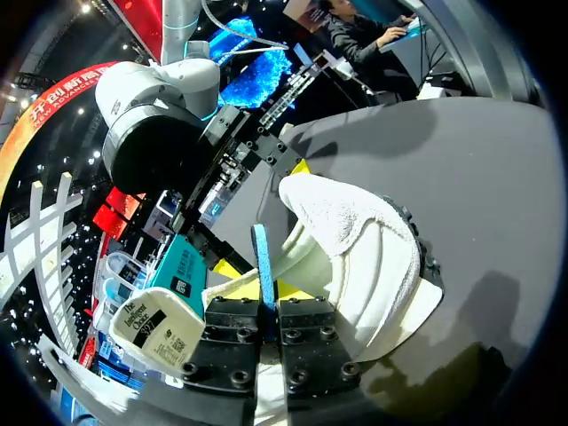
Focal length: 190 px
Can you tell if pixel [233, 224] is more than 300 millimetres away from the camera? yes
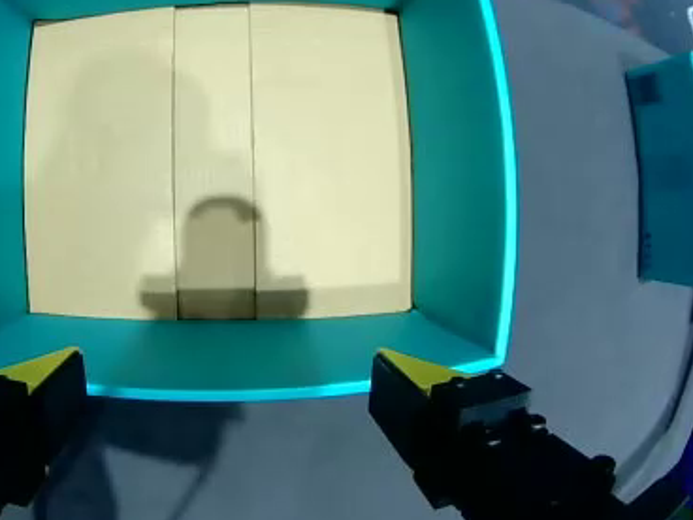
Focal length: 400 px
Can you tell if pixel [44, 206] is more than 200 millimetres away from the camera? yes
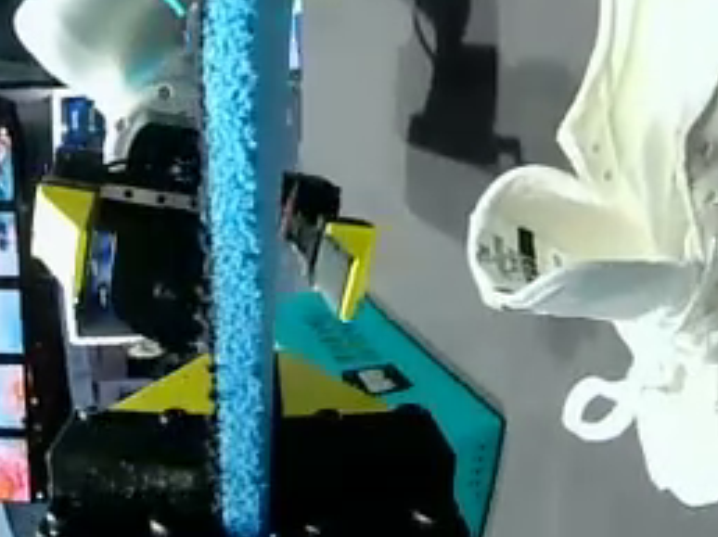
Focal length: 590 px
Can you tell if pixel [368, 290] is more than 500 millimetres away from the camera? yes
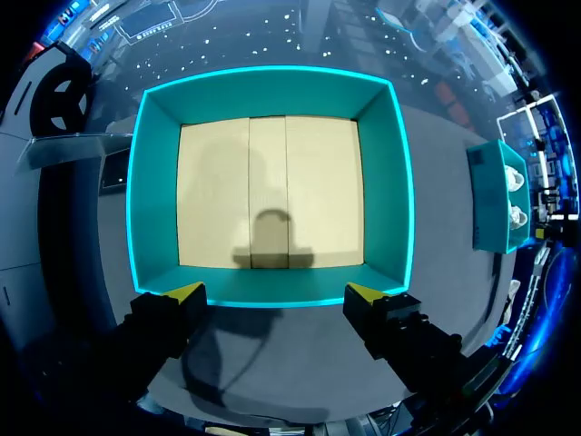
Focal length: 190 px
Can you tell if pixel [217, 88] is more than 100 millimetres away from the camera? yes
